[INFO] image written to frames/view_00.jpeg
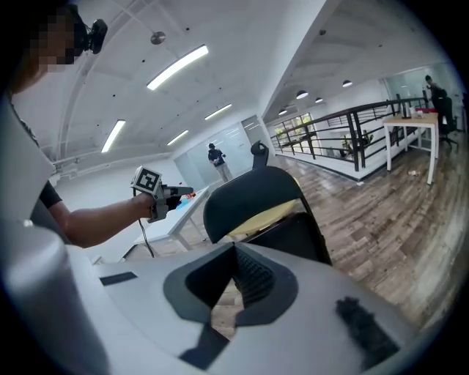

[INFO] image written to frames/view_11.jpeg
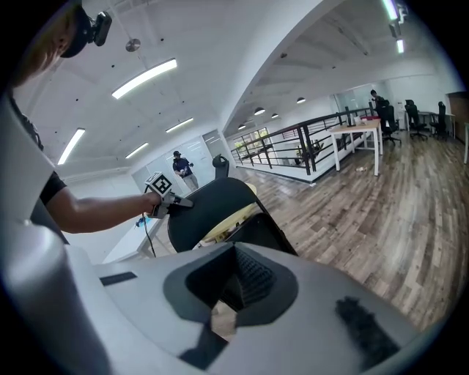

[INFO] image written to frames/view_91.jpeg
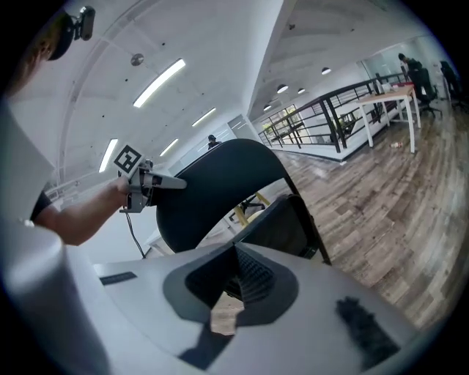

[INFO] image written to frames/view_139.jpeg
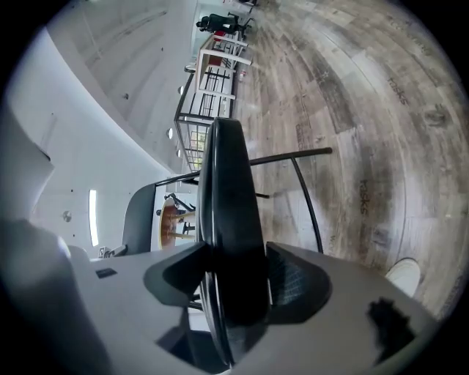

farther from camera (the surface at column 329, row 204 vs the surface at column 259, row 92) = surface at column 259, row 92
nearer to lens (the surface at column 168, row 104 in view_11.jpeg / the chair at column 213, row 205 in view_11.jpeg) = chair at column 213, row 205 in view_11.jpeg
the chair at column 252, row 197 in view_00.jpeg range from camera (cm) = 46
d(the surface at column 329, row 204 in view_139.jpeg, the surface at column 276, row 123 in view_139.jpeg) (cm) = 57
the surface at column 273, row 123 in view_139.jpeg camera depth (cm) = 66
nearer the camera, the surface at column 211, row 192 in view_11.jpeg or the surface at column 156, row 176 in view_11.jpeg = surface at column 156, row 176 in view_11.jpeg
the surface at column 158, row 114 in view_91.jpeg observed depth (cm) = 312
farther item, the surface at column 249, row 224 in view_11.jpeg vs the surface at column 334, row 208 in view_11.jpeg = surface at column 334, row 208 in view_11.jpeg
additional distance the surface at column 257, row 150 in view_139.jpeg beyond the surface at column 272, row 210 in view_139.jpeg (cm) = 22
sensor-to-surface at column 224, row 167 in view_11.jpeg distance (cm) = 141
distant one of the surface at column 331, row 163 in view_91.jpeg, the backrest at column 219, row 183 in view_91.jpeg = surface at column 331, row 163 in view_91.jpeg
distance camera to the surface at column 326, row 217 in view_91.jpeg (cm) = 86
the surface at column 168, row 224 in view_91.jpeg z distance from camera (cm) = 27
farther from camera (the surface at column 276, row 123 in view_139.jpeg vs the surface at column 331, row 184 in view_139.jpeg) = surface at column 276, row 123 in view_139.jpeg
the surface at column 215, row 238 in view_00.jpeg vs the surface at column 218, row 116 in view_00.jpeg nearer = surface at column 215, row 238 in view_00.jpeg
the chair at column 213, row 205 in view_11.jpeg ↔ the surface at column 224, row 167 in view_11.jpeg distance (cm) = 97
